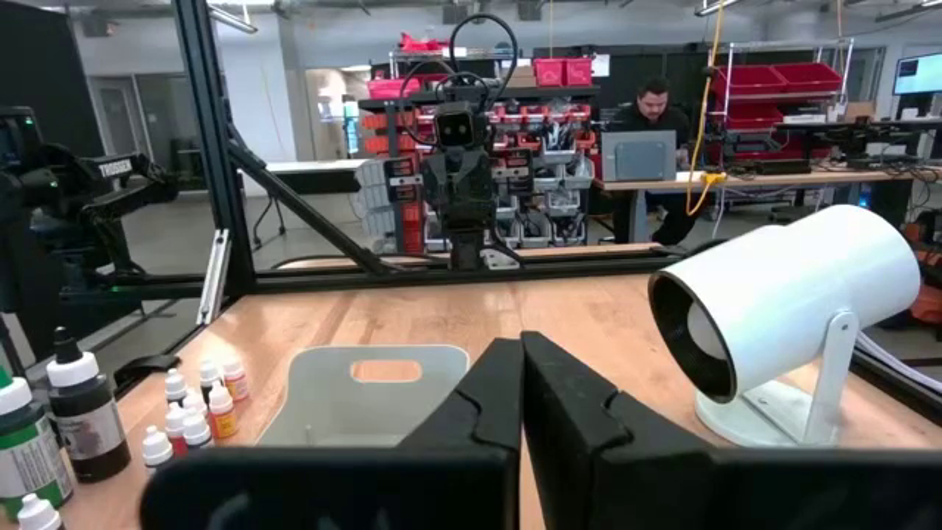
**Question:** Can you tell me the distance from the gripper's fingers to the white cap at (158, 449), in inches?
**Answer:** about 13.8 in

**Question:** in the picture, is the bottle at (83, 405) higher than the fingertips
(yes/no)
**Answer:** no

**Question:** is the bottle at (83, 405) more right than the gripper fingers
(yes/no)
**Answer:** no

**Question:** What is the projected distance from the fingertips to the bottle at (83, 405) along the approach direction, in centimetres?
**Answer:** about 19.1 cm

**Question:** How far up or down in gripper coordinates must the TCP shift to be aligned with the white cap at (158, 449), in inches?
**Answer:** down 7.3 in

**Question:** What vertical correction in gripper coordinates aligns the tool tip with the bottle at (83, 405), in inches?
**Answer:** down 6.2 in

